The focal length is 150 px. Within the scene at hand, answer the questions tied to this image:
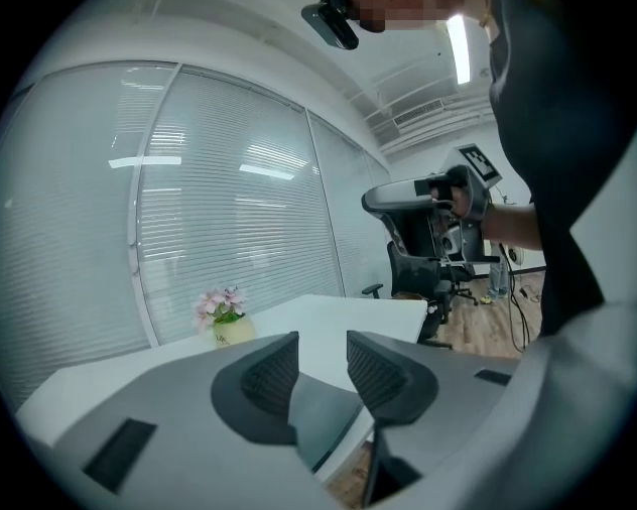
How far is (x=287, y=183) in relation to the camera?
0.848 meters

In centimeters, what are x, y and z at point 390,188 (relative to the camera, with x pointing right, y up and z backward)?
(8.2, 7.6, -15.6)

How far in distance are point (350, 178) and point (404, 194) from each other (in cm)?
139.8

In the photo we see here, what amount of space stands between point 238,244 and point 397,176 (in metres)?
2.908

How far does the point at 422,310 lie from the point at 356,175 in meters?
1.485

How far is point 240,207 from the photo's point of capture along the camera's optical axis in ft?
2.131

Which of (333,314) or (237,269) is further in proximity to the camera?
(237,269)

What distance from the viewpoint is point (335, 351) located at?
29.3 cm

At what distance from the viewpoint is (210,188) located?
0.557m

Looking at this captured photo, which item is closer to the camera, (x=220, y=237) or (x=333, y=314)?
(x=333, y=314)

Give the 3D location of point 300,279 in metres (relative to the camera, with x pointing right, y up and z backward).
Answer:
(-0.098, -0.137, -0.832)

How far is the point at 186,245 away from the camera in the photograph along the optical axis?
482 mm

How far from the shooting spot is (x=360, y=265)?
49.32 inches

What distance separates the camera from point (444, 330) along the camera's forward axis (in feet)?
3.724

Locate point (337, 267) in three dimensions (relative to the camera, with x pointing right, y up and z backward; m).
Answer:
(0.131, -0.088, -1.051)

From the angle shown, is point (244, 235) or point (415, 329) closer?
point (415, 329)

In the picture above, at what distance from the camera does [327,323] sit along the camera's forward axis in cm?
43.8

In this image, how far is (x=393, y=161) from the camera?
2.444 m

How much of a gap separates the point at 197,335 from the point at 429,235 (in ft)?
2.402

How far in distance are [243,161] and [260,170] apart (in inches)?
4.02

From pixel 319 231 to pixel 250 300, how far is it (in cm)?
58.5

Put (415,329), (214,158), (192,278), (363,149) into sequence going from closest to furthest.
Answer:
(415,329)
(192,278)
(214,158)
(363,149)

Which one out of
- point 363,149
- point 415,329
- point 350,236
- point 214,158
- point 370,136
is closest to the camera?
point 415,329
